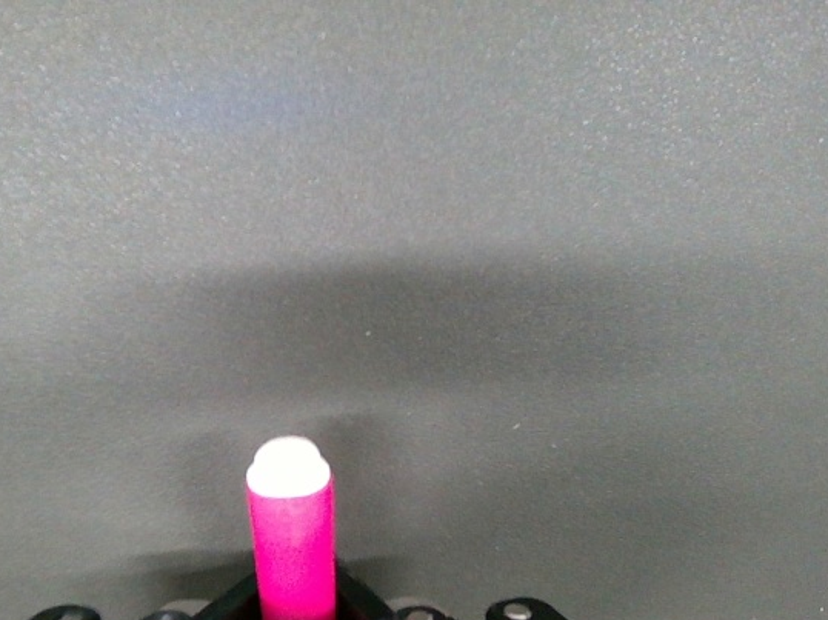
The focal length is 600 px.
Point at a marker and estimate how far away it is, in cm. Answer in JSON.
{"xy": [293, 593], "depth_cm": 11.3}
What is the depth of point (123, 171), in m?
0.121
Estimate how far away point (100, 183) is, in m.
0.121
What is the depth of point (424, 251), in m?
0.129
